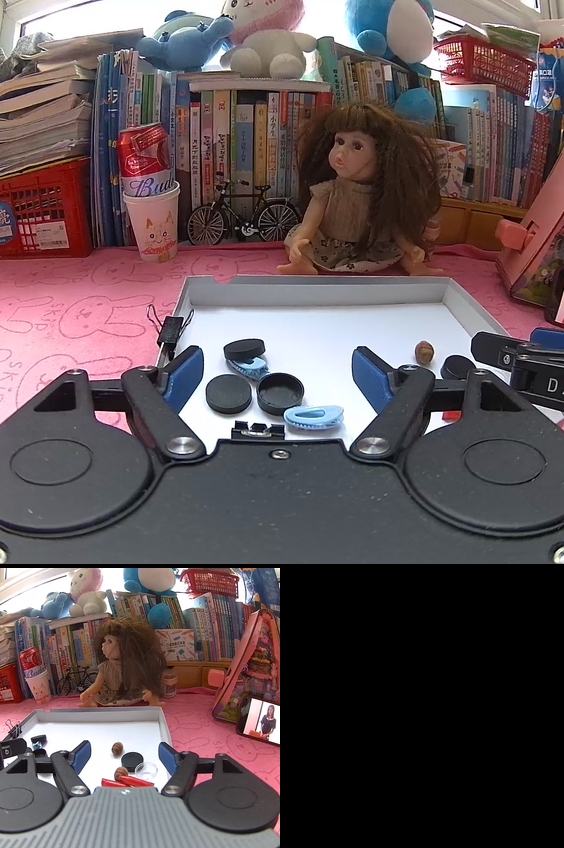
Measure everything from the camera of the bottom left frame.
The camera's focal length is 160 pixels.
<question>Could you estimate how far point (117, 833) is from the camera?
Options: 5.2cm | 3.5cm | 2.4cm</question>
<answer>3.5cm</answer>
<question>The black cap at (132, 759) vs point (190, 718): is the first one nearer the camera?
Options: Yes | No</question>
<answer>Yes</answer>
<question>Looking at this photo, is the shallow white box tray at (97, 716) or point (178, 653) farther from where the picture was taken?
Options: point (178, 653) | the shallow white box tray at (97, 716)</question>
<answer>point (178, 653)</answer>
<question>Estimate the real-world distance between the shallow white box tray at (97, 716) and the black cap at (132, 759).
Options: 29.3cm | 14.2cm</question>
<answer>14.2cm</answer>
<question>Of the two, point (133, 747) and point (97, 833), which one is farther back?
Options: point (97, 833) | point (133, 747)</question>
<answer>point (133, 747)</answer>
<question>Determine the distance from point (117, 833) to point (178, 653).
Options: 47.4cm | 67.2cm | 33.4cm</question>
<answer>47.4cm</answer>
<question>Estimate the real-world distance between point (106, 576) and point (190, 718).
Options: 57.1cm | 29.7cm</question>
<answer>57.1cm</answer>
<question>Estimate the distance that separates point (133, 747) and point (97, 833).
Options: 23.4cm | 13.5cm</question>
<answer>23.4cm</answer>
